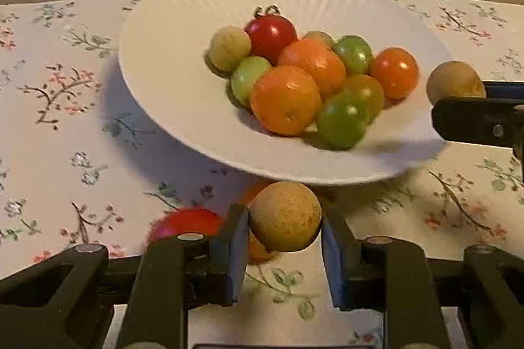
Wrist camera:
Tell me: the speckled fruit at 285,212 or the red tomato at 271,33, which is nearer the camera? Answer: speckled fruit
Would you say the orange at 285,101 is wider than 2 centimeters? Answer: Yes.
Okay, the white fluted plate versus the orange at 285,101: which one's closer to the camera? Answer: orange
